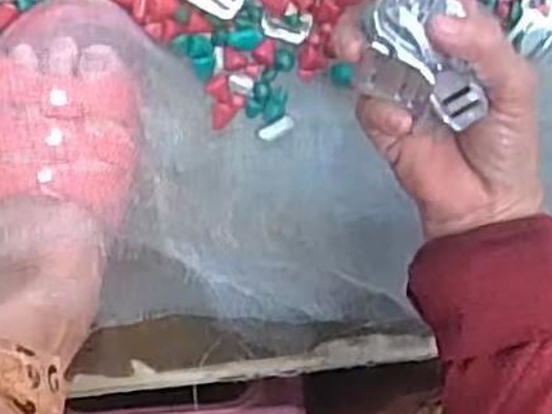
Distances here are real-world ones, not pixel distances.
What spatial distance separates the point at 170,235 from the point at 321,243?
10.2cm

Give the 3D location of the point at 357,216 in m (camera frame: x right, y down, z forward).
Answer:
(0.051, 0.006, 0.494)

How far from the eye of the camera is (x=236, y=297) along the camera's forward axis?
18.24 inches

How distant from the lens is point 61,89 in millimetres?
438

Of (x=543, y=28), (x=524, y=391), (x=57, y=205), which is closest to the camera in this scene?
(x=524, y=391)

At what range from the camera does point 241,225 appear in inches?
19.08

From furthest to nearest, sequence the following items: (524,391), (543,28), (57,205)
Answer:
(543,28) → (57,205) → (524,391)

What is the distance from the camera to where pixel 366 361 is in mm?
530

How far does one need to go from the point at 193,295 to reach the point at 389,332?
5.82 inches

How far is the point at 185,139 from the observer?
1.535ft

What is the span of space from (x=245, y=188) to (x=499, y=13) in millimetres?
191

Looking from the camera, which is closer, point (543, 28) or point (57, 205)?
point (57, 205)

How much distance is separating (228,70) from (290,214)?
9.6 centimetres

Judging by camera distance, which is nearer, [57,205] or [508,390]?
[508,390]

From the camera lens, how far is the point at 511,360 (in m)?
0.354

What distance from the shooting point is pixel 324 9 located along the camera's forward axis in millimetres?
472

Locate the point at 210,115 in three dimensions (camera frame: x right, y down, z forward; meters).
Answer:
(-0.040, -0.056, 0.479)

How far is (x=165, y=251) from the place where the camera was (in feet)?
1.431

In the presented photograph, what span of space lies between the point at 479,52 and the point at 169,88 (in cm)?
20.0

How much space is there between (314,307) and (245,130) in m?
0.119

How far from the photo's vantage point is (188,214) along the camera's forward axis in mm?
455

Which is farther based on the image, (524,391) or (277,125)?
(277,125)

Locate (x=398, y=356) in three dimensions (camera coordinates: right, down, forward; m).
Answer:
(0.082, 0.100, 0.528)
